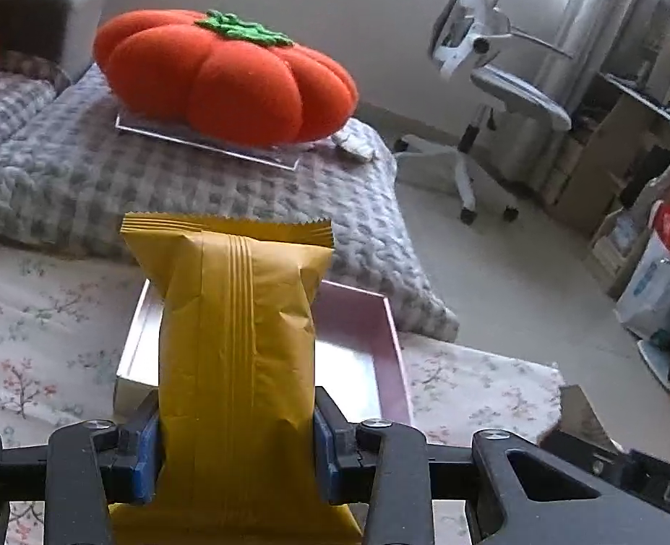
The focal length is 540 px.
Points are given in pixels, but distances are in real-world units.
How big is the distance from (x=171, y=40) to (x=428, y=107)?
2026mm

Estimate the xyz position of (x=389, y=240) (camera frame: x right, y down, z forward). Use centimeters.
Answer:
(6.8, -4.0, 67.2)

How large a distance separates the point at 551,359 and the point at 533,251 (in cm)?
65.3

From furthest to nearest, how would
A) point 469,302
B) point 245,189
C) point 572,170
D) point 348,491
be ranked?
point 572,170 > point 469,302 > point 245,189 > point 348,491

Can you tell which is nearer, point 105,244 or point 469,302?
point 105,244

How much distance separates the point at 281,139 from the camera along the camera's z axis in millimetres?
650

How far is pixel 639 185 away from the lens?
1821 mm

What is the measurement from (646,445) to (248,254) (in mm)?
1519

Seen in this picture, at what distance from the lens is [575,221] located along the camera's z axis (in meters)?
2.407

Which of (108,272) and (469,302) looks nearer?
(108,272)

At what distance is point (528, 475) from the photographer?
0.293ft

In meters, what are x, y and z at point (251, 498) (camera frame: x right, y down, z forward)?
(-0.017, 0.051, 0.113)

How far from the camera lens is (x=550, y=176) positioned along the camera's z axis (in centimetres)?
242.4

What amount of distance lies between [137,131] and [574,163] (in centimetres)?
215.0

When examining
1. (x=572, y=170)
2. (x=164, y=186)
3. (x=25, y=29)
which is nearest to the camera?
(x=164, y=186)

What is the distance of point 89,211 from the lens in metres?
0.526

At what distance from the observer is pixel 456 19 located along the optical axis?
1738 millimetres

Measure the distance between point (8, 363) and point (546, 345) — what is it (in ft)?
4.637

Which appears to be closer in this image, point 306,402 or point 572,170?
point 306,402

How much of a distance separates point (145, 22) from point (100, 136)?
0.574ft

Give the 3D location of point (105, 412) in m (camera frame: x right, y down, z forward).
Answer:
(-0.184, 0.116, 0.403)

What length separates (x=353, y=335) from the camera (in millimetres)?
599

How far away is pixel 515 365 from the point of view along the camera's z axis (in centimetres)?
68.3
